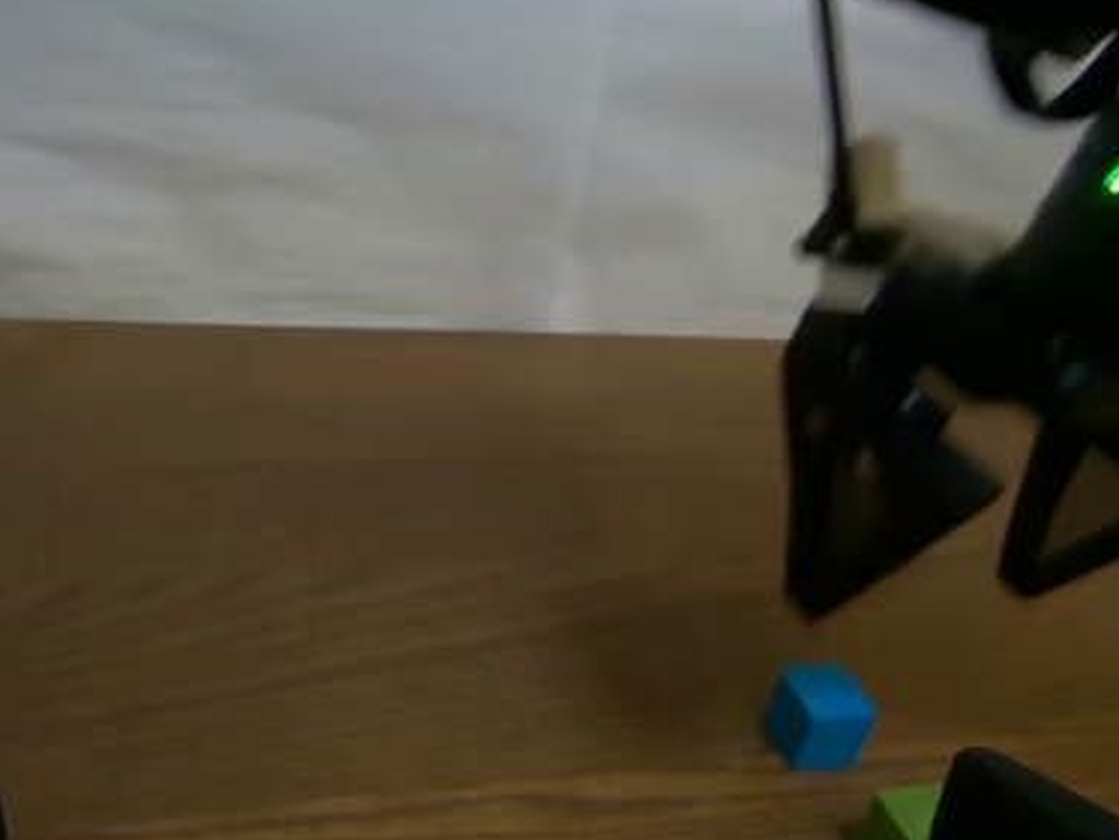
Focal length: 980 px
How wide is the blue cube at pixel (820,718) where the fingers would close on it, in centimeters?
3.8 centimeters

